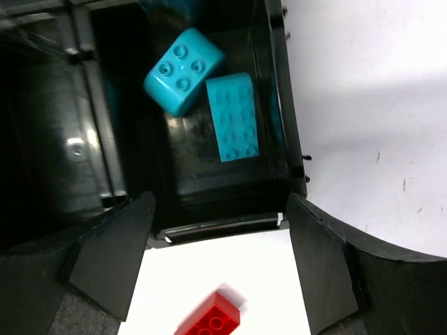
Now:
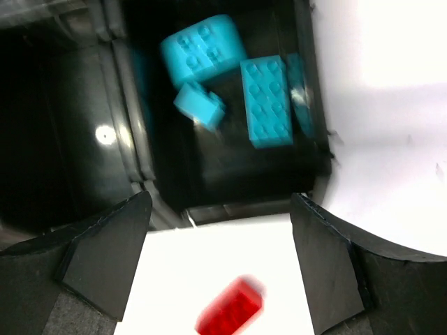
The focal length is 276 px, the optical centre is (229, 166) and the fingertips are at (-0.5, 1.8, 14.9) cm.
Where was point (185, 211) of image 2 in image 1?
[161, 233]
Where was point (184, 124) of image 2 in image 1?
[158, 140]
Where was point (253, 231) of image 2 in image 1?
[230, 248]
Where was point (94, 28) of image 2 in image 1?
[64, 48]
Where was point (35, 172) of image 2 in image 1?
out of view
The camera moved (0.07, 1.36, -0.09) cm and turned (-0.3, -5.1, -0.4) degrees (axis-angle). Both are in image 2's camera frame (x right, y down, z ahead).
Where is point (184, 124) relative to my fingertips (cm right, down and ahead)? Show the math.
Same point in image 1: (158, 140)
Lens distortion: small
Corrected for the turn = (158, 140) rotated by (0.3, 5.1, 0.4) degrees = (184, 139)
Shift in y = 139 - 124 = 15 px
Pixels from centre = 139 - 166 = -27 px
Depth = (focal length · move down - pixels from centre · move ahead) / shift = (276 · 1.36 - (-27) · (-0.09)) / 15 = (375.36 - 2.43) / 15 = 372.93 / 15 = 24.9 cm
Right of the camera = (x - centre x) · depth / focal length = (184 - 229) · 24.9 / 276 = -4.1 cm
Down from the camera = (y - centre y) · depth / focal length = (124 - 166) · 24.9 / 276 = -3.8 cm
From the fingertips = (right, down, depth) - fingertips = (-4.1, -3.8, 24.9) - (-0.5, 1.8, 14.9) = (-3.6, -5.6, 10.0) cm
If I closed now, would that point be between the fingertips? no
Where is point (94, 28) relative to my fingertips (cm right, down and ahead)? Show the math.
Same point in image 1: (64, 48)
Lens distortion: small
Corrected for the turn = (64, 48) rotated by (0.3, 5.1, 0.4) degrees = (96, 51)
Shift in y = 51 - 28 = 23 px
Pixels from centre = 51 - 166 = -115 px
Depth = (focal length · move down - pixels from centre · move ahead) / shift = (276 · 1.36 - (-115) · (-0.09)) / 23 = (375.36 - 10.35) / 23 = 365.01 / 23 = 15.9 cm
Right of the camera = (x - centre x) · depth / focal length = (94 - 229) · 15.9 / 276 = -7.8 cm
Down from the camera = (y - centre y) · depth / focal length = (28 - 166) · 15.9 / 276 = -8.0 cm
From the fingertips = (right, down, depth) - fingertips = (-7.8, -8.0, 15.9) - (-0.5, 1.8, 14.9) = (-7.3, -9.8, 1.0) cm
If I closed now, would that point be between the fingertips? no
